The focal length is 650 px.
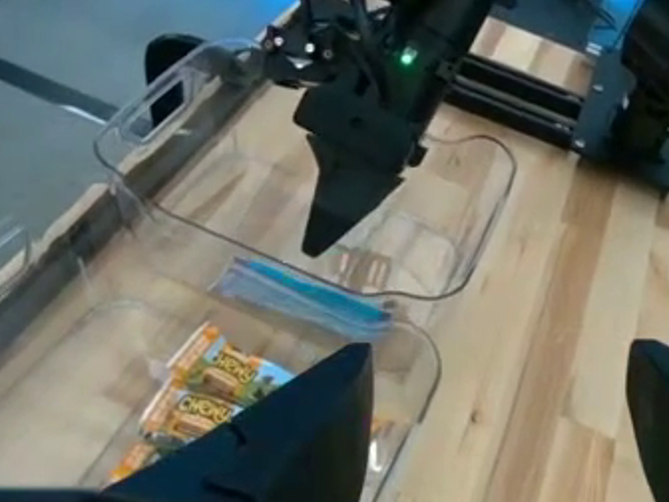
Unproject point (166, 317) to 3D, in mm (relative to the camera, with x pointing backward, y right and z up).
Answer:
(-481, -115, -47)

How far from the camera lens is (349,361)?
98 millimetres

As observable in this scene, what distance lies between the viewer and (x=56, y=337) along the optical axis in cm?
46.6

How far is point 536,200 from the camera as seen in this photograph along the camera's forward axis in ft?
1.942

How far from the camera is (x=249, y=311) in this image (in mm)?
490

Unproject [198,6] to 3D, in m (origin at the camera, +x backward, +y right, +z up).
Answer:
(-2.323, -0.451, 0.833)

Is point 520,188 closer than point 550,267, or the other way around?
point 550,267

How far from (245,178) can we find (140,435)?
24.4 cm

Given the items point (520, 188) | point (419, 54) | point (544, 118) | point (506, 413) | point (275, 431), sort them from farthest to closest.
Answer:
point (544, 118) > point (520, 188) > point (506, 413) > point (419, 54) > point (275, 431)

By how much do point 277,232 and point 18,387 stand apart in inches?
8.15

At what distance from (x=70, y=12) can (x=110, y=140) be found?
1.904 metres

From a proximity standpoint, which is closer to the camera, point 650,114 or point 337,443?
point 337,443

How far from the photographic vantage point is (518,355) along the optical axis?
18.91 inches

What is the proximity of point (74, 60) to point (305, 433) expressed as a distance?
7.227 ft

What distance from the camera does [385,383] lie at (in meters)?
0.458

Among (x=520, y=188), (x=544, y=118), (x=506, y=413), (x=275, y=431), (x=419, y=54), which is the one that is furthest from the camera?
(x=544, y=118)

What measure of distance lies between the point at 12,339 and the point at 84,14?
6.616 ft

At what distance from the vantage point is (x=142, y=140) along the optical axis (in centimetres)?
54.9

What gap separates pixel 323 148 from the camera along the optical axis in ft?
1.287

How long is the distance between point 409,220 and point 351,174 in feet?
0.576

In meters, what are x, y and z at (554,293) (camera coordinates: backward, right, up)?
(-0.522, 0.186, -0.036)

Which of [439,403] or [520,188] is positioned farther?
[520,188]

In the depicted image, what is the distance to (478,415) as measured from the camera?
1.464ft
